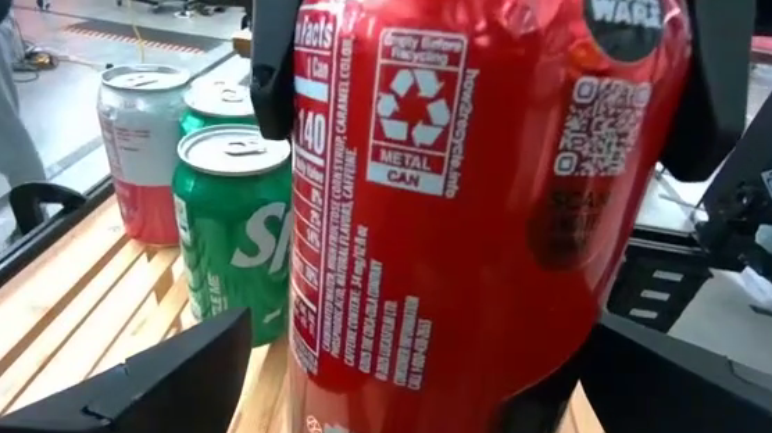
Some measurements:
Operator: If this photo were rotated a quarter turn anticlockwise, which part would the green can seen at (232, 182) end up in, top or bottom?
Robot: bottom
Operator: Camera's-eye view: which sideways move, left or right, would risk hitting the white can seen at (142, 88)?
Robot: left
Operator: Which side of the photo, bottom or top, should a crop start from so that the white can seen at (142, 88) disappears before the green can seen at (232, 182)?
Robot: top
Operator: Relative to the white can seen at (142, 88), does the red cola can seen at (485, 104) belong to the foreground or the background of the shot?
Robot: the foreground
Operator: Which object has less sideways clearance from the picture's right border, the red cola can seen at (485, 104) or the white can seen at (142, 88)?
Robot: the red cola can
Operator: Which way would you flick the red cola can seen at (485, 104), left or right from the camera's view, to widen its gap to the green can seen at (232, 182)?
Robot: right
